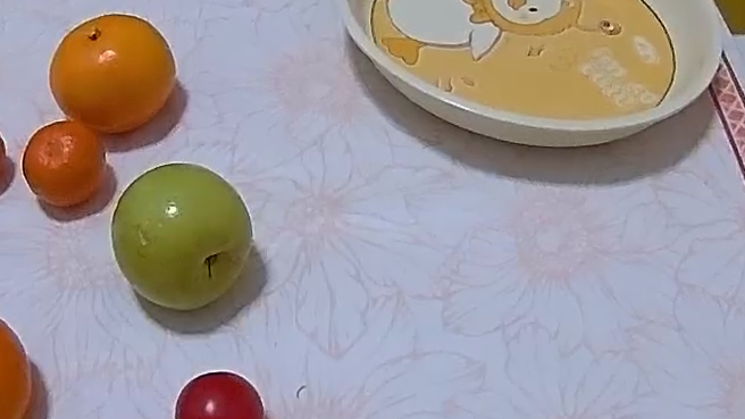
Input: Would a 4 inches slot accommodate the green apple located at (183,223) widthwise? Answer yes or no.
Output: yes
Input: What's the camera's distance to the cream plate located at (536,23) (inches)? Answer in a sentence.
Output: Relative to the camera, the cream plate located at (536,23) sits at a depth of 17.1 inches.
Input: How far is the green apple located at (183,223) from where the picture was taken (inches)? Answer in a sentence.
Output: From where the picture was taken, the green apple located at (183,223) is about 12.0 inches away.
